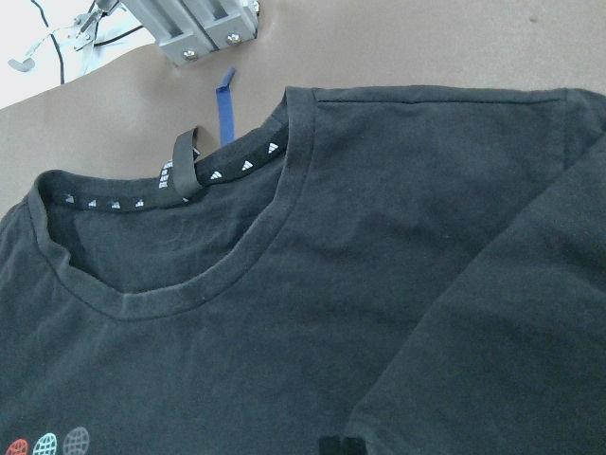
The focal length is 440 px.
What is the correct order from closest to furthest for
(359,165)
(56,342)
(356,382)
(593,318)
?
(593,318) → (356,382) → (359,165) → (56,342)

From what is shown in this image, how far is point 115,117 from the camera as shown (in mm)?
314

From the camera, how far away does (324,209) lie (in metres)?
0.237

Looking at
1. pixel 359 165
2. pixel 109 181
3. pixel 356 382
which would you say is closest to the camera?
pixel 356 382

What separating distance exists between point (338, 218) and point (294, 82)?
0.098 m

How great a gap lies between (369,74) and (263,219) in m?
0.106

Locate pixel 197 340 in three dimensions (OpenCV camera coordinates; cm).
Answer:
(-5.8, 6.2, 23.8)

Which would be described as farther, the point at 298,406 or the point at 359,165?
the point at 359,165

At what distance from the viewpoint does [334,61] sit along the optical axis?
0.880ft

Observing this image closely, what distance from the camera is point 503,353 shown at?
0.185 meters

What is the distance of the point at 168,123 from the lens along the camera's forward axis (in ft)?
0.972

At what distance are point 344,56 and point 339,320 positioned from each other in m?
0.159

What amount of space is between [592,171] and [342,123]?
4.89 inches

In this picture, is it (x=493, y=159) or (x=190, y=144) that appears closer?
(x=493, y=159)

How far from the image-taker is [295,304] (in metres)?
0.226

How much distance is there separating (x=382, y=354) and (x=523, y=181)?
106 mm

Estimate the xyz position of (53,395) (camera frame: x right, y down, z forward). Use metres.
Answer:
(-0.148, 0.100, 0.258)

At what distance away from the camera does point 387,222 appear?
224mm

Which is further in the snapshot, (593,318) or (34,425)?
(34,425)

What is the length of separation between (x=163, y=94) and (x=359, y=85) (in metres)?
0.139

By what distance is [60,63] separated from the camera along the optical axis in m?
0.530

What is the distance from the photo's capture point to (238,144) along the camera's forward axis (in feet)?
0.877

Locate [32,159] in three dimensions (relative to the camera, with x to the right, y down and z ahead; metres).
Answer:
(-0.205, -0.050, 0.330)
